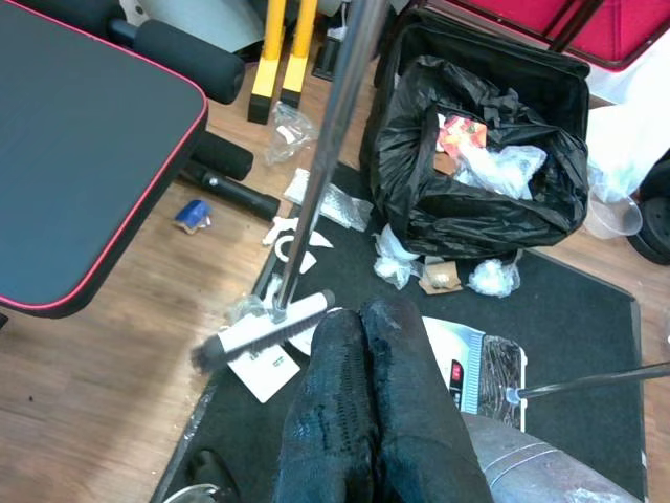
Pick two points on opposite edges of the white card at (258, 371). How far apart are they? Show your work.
True size ≈ 9.0 cm
Edges: (244, 384), (283, 351)
Size in pixels = √((283 - 244)² + (384 - 351)²) = 51 px
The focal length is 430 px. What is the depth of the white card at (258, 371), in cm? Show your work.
Distance from the camera = focal length · true size / size in pixels = 430 · 9.0 / 51 = 75.9 cm
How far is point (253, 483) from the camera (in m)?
0.700
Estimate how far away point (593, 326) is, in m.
1.019
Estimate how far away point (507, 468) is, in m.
0.314
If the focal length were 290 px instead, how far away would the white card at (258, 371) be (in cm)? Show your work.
Distance from the camera = focal length · true size / size in pixels = 290 · 9.0 / 51 = 51.2 cm
